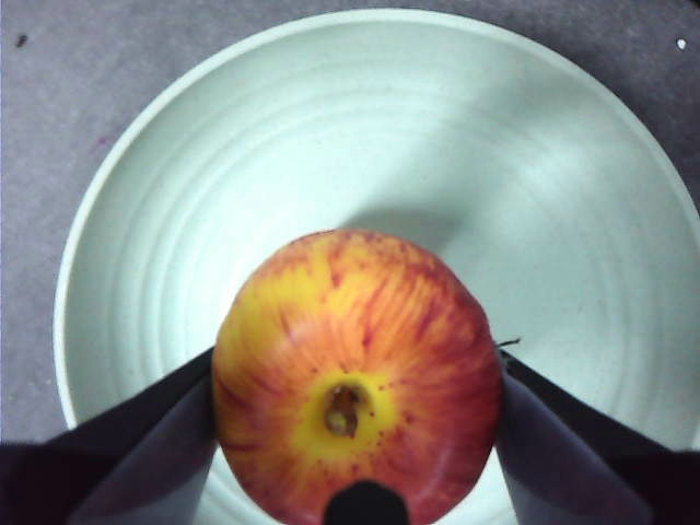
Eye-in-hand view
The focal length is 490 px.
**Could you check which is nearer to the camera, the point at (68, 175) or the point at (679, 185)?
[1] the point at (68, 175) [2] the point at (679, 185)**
2

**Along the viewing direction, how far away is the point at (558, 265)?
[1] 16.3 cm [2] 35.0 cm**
1

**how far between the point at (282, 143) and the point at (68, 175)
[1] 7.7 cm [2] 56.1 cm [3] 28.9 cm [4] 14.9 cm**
1

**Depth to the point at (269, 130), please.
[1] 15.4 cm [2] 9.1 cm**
1

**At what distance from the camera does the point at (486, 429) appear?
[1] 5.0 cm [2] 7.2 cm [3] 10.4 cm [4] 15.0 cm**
3

